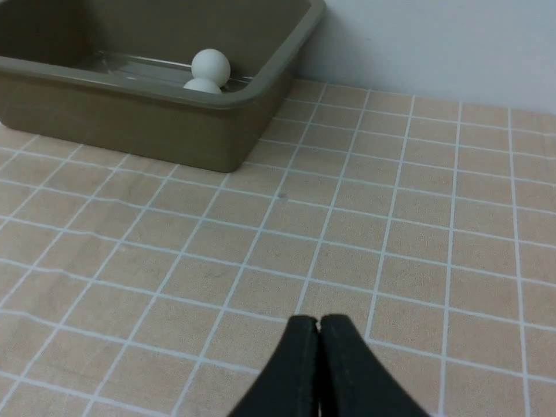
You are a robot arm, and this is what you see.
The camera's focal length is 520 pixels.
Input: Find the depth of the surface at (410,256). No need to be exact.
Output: 38 centimetres
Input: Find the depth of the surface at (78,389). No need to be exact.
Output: 31 centimetres
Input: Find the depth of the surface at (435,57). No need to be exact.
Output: 54 centimetres
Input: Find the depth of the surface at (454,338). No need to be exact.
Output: 33 centimetres
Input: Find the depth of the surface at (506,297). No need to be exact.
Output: 35 centimetres
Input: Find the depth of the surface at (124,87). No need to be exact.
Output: 40 centimetres
